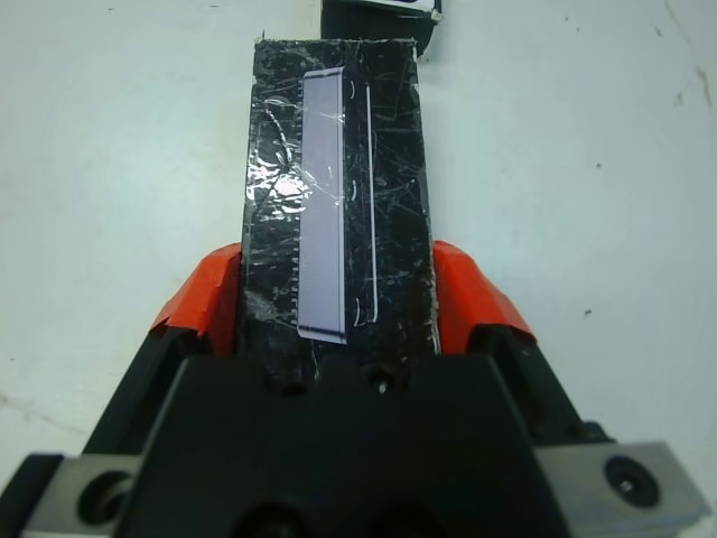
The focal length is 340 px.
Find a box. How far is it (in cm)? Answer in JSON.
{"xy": [340, 283], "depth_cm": 9.7}
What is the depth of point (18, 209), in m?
0.121
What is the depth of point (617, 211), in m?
0.139
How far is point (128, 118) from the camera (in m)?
0.132
